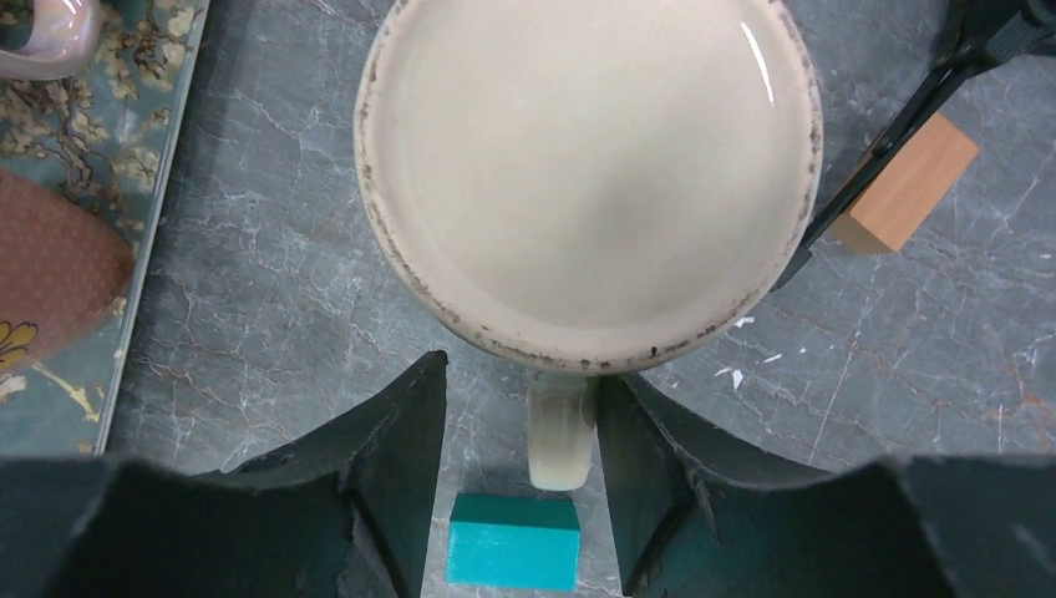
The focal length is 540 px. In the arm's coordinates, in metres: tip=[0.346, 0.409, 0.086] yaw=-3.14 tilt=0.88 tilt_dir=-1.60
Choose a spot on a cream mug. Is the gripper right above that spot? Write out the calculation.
Cream mug: pixel (588, 133)
Where the gripper would land: (513, 339)
Error right in the picture ~ 0.009 m
Error up in the picture ~ 0.045 m
Picture right, in the arm's axes = (cos(yaw), sin(yaw)) = (cos(-3.14), sin(-3.14)) = (-1.000, -0.002)
Picture up, in the arm's axes = (-sin(yaw), cos(yaw)) = (0.002, -1.000)
Move = error right * picture right + error up * picture up = 0.009 * (-1.000, -0.002) + 0.045 * (0.002, -1.000) = (-0.009, -0.045) m
Goal = tip + move = (0.346, 0.409) + (-0.009, -0.045) = (0.337, 0.364) m
Distance to move = sqrt((-0.009)**2 + (-0.045)**2) = 0.046 m
Lined up (within 0.02 m)? 0.046 >= 0.02, so no
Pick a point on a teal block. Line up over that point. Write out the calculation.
Teal block: pixel (514, 535)
Where the gripper would land: (513, 339)
Error right in the picture ~ 0.001 m
Error up in the picture ~ -0.072 m
Picture right, in the arm's axes = (cos(yaw), sin(yaw)) = (cos(-3.14), sin(-3.14)) = (-1.000, -0.002)
Picture up, in the arm's axes = (-sin(yaw), cos(yaw)) = (0.002, -1.000)
Move = error right * picture right + error up * picture up = 0.001 * (-1.000, -0.002) + (-0.072) * (0.002, -1.000) = (-0.001, 0.072) m
Goal = tip + move = (0.346, 0.409) + (-0.001, 0.072) = (0.345, 0.481) m
Distance to move = sqrt((-0.001)**2 + 0.072**2) = 0.072 m
Already lined up (within 0.02 m)? 0.072 >= 0.02, so no
